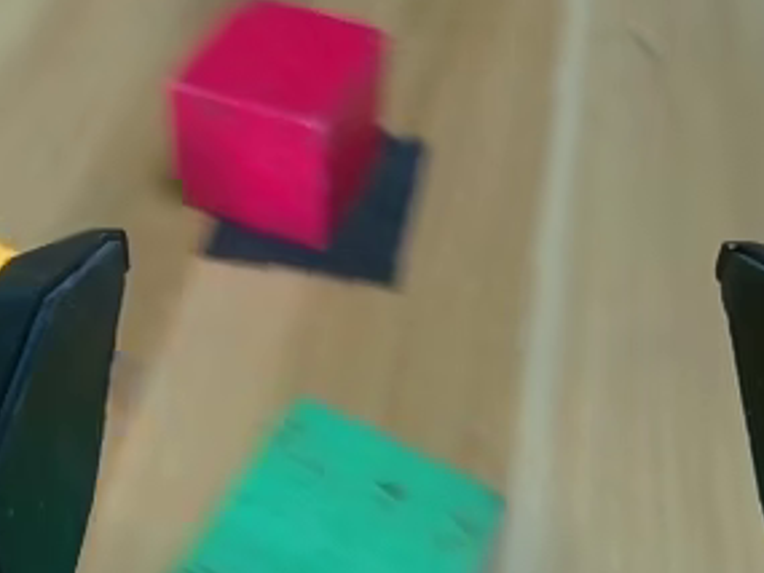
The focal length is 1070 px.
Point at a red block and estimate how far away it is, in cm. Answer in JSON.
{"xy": [274, 103], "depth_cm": 24.6}
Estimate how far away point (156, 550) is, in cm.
21.2
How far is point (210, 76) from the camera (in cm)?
25.4
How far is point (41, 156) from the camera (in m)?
0.295
